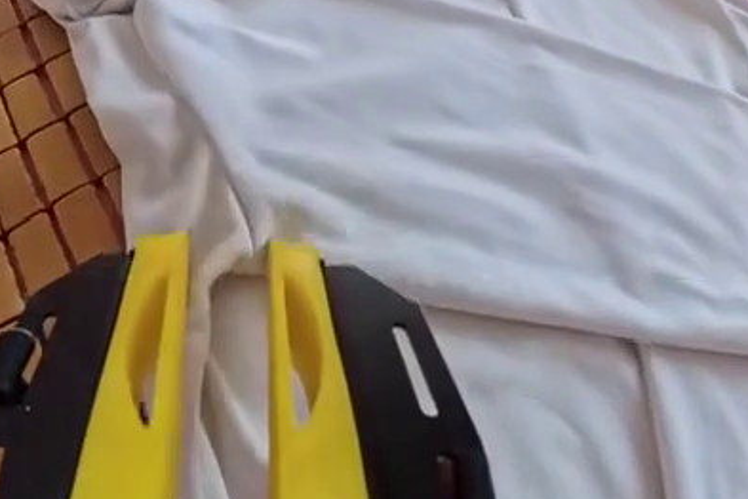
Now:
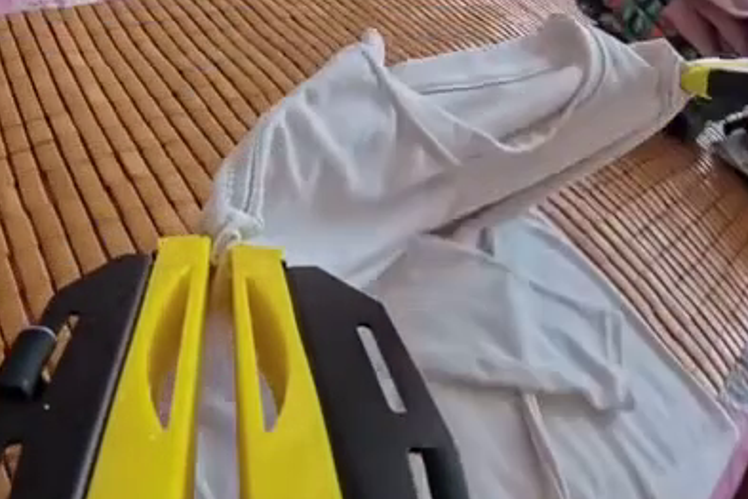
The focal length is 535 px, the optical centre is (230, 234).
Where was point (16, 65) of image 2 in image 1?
out of view
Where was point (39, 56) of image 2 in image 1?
out of view
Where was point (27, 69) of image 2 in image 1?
out of view
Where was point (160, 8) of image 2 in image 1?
out of view
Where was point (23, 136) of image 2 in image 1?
out of view
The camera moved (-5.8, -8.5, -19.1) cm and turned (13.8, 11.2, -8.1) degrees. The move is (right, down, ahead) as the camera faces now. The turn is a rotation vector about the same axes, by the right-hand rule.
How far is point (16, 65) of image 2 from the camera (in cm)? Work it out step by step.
Match in image 1: out of view, so can't triangulate
Depth by eye ≈ 69.7 cm
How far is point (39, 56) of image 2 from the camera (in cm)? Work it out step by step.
Match in image 1: out of view, so can't triangulate
Depth by eye ≈ 71.8 cm
